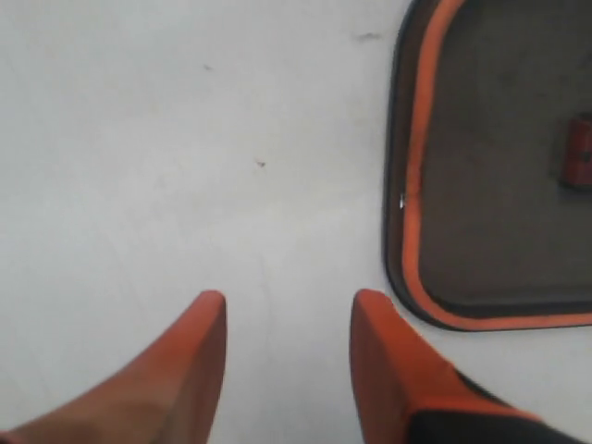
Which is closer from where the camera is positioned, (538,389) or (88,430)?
(88,430)

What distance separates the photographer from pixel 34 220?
0.18 m

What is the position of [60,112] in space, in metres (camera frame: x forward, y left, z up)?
(0.170, 0.086, 0.033)

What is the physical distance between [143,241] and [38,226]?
0.136ft

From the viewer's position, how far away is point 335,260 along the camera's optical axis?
0.648 feet

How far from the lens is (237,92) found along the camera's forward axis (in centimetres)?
17.0

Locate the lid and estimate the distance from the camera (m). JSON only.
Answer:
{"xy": [499, 185], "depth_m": 0.187}

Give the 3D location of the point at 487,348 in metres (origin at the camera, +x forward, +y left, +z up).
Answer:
(0.219, -0.091, -0.069)

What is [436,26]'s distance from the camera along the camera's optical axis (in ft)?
0.50

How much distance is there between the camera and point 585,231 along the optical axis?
0.20 meters

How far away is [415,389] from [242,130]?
0.12m

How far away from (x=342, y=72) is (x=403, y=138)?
0.03 metres

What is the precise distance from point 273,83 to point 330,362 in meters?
0.13

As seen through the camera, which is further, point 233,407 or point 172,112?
point 233,407

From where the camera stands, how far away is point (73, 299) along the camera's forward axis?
0.20 metres

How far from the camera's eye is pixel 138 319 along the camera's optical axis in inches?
8.03

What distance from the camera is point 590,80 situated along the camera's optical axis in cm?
17.3
